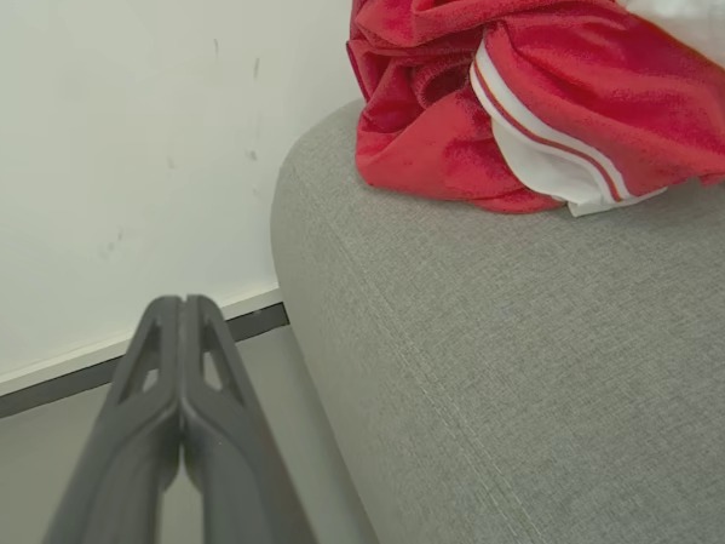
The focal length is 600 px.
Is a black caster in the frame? no
Estimate how far from the lens the seat at (639, 422) is. Reply in plain English. It's 9.3 in away.
